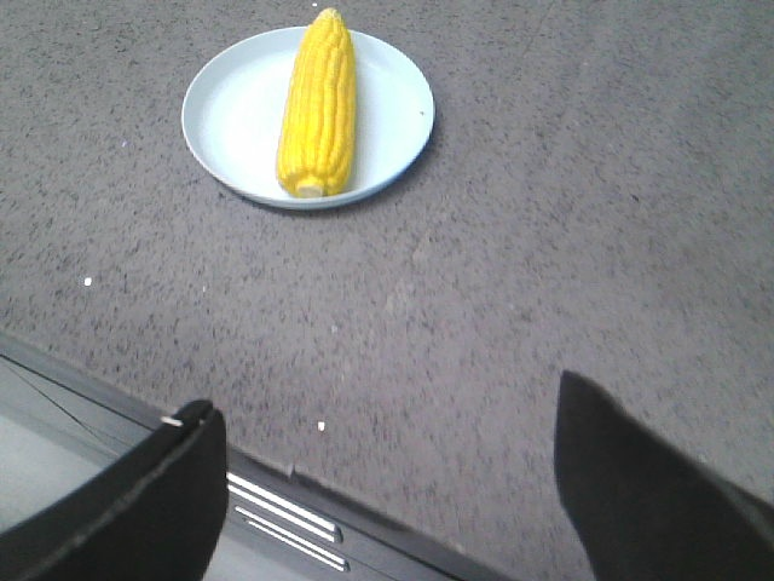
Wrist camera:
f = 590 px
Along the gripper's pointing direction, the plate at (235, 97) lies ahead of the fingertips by 383 millimeters.
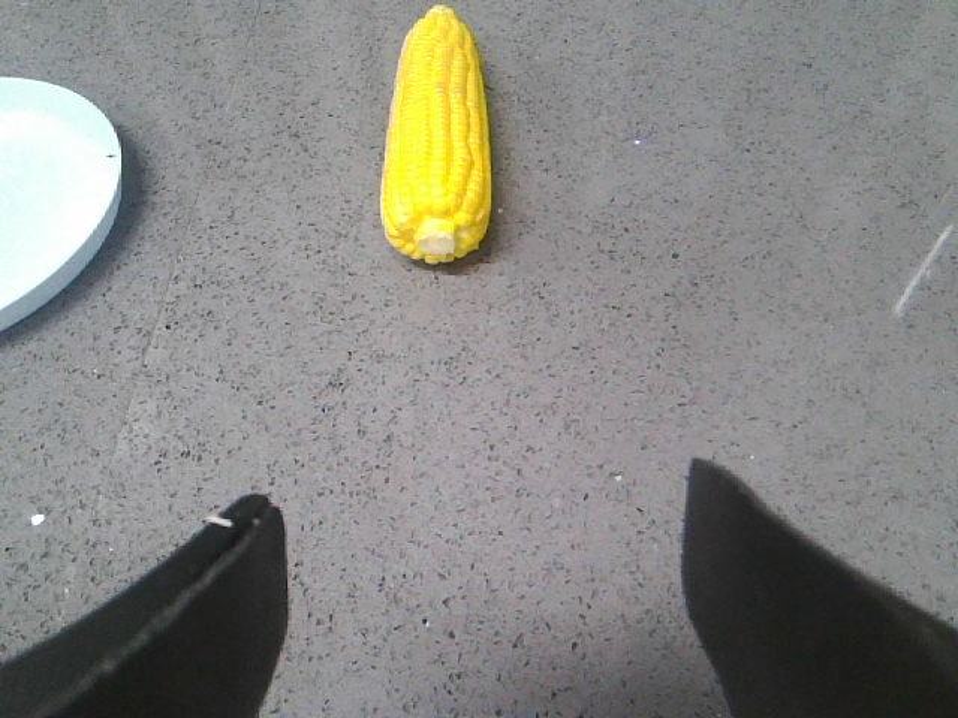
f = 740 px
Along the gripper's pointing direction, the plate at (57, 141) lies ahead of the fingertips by 303 millimeters.
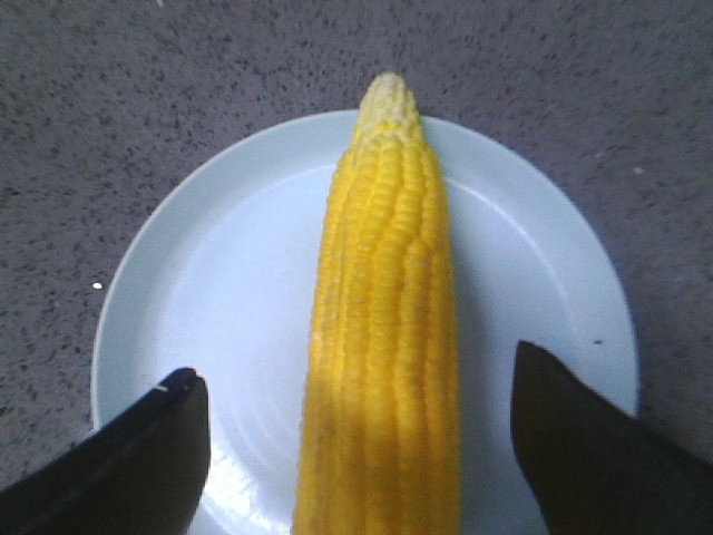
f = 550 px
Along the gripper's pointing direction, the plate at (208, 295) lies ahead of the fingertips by 93 millimeters.
